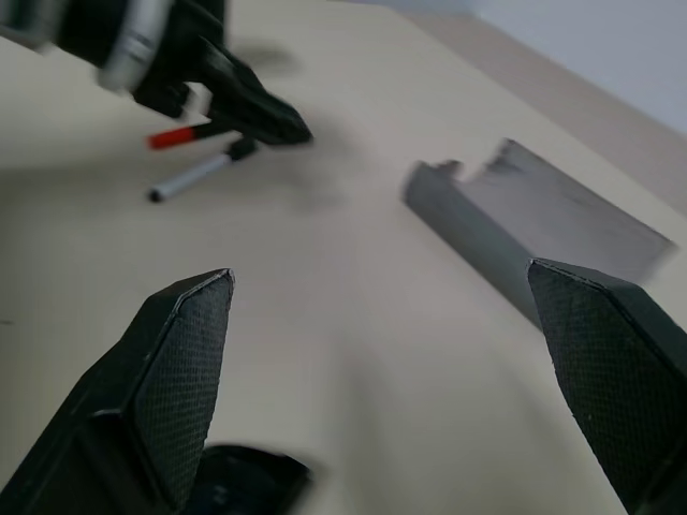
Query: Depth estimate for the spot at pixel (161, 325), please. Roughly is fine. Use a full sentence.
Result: Seen from the camera, the spot at pixel (161, 325) lies at a depth of 7cm.
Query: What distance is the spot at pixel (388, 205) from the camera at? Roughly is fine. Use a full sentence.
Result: The distance from the camera to the spot at pixel (388, 205) is 32cm.
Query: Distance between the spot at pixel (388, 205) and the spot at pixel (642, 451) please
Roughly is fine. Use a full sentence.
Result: In the real scene, the spot at pixel (388, 205) and the spot at pixel (642, 451) are separated by 27cm, point to point.
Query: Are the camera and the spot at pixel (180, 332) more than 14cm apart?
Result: Nope.
